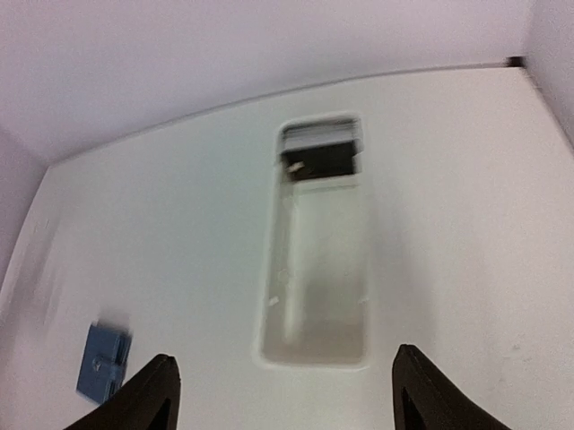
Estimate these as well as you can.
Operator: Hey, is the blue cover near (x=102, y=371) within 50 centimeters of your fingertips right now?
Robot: Yes
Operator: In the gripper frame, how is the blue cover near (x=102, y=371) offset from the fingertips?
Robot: Left 22.8 centimeters, then down 23.4 centimeters, then forward 13.8 centimeters
